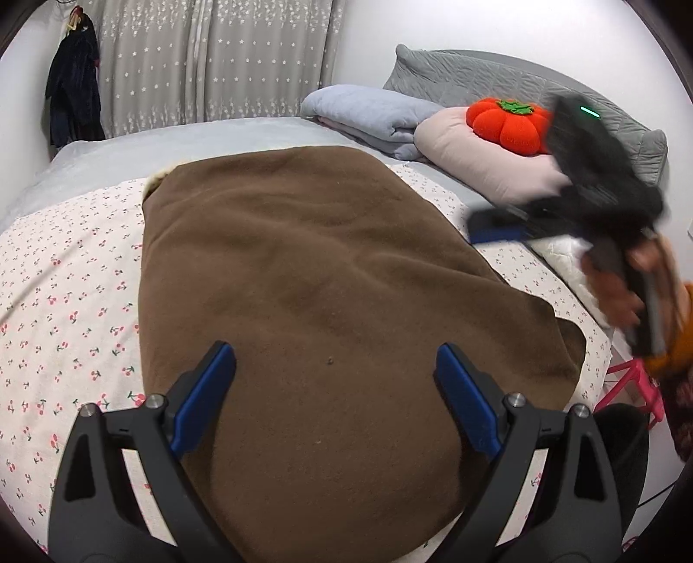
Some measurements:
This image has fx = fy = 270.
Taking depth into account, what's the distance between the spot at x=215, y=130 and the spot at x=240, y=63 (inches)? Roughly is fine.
54 in
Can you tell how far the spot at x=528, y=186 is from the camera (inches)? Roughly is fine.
22 in
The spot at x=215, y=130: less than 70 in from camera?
yes
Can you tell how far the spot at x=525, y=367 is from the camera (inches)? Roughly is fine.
5 in
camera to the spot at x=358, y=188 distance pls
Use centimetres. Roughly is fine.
21 cm
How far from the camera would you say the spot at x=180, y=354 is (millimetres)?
104 mm
